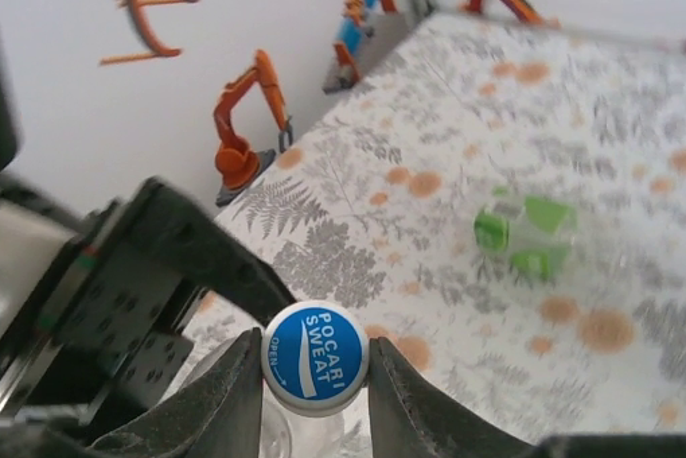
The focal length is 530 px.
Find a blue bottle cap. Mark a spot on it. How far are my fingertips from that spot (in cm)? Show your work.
Where the fingertips would meet: pixel (317, 346), depth ~ 14.9 cm
Blue bottle cap: pixel (314, 344), depth ~ 13.2 cm
Ahead = object depth - fingertip depth = 13.2 - 14.9 = -1.7 cm
Right of the fingertips ~ -0.1 cm
Down from the fingertips ~ -0.3 cm
Straight-line distance = sqrt(ahead**2 + right**2 + down**2) = sqrt((-1.7)**2 + (-0.1)**2 + (-0.3)**2) = 1.7 cm
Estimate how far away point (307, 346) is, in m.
0.132
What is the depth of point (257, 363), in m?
0.128
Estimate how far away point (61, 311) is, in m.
0.162
